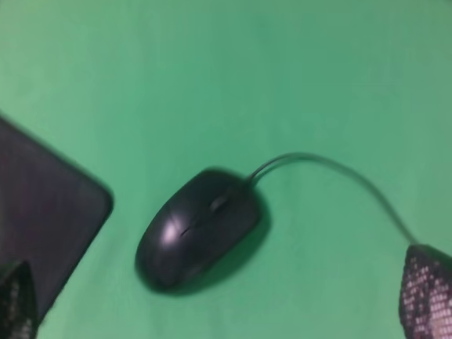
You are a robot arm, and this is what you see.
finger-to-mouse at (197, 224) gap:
0.228 metres.
